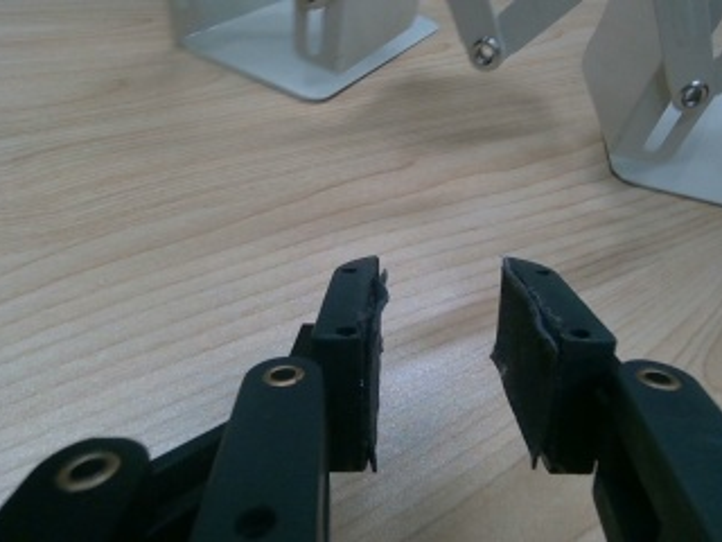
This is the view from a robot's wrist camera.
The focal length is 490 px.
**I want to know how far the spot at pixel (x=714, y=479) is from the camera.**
4.9 centimetres.

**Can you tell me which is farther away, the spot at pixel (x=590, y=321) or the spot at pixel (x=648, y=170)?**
The spot at pixel (x=648, y=170).

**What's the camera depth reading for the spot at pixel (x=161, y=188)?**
17.6 centimetres.

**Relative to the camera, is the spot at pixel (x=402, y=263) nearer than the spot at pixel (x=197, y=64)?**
Yes.

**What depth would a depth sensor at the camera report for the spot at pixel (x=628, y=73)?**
20.3 centimetres.

